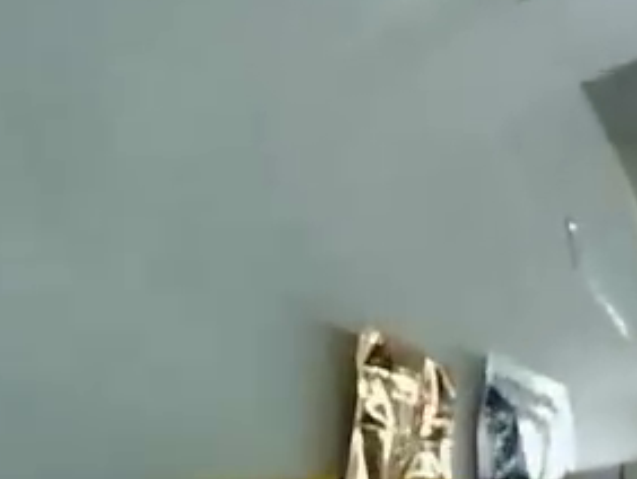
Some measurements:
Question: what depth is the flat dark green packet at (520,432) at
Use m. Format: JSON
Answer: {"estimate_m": 0.195}

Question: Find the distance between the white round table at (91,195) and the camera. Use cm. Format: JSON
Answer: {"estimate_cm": 10.6}

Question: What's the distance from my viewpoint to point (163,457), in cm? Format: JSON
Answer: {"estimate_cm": 9.6}

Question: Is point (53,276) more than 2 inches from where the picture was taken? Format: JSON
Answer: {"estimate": true}

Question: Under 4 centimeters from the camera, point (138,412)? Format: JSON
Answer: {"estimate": false}

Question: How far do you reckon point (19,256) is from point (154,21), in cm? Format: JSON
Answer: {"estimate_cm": 8.6}

